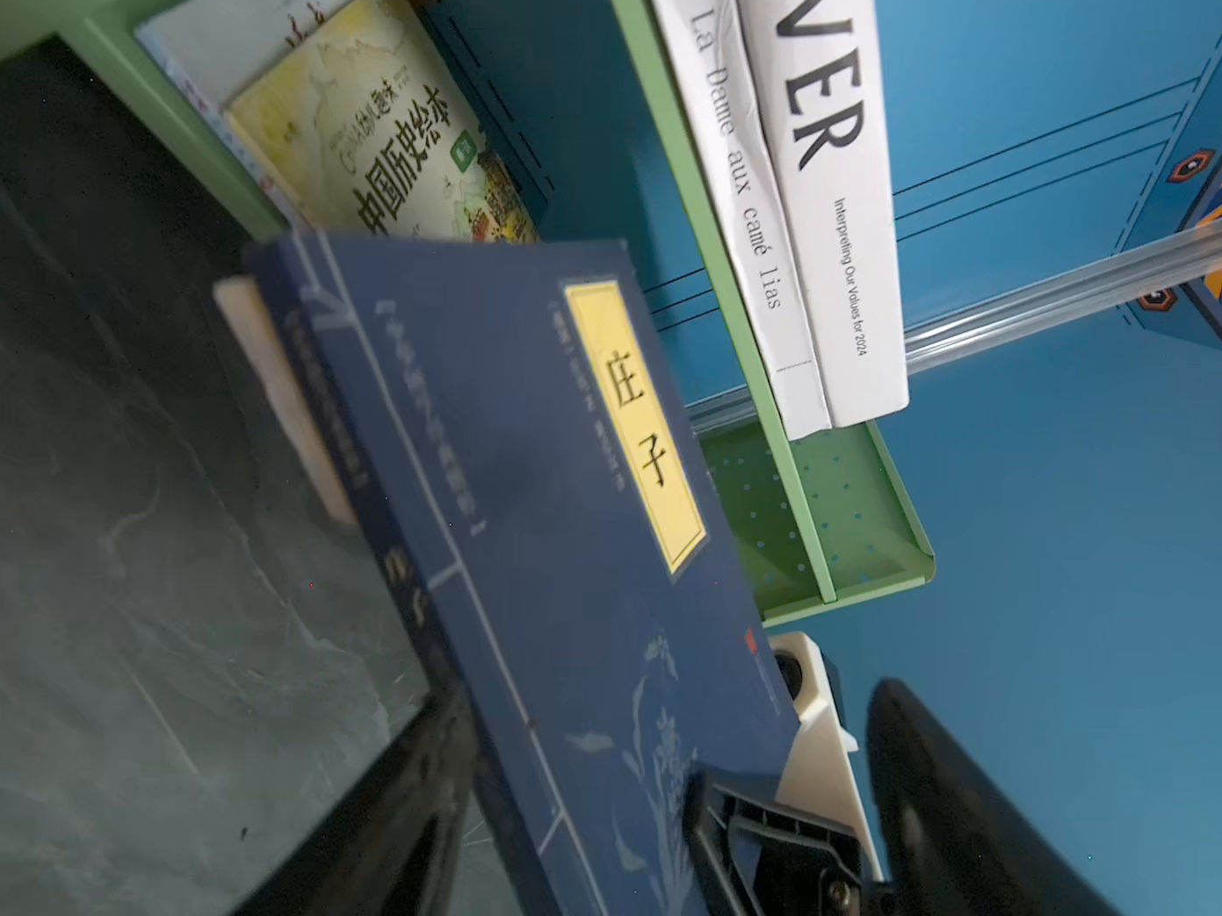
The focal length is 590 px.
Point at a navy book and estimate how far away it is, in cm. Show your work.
Location: (480, 369)
Edges: (431, 244), (690, 859)
Size in the image = sqrt((690 - 431)^2 + (859 - 244)^2) = 667 px
Physical size ≈ 15.3 cm
Depth = focal length * physical size / size in the image = 590 * 15.3 / 667 = 13.5 cm
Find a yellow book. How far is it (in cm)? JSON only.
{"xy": [357, 123], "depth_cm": 27.1}
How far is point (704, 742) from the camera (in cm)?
17.0
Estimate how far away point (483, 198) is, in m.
0.372
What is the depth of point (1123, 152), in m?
0.615
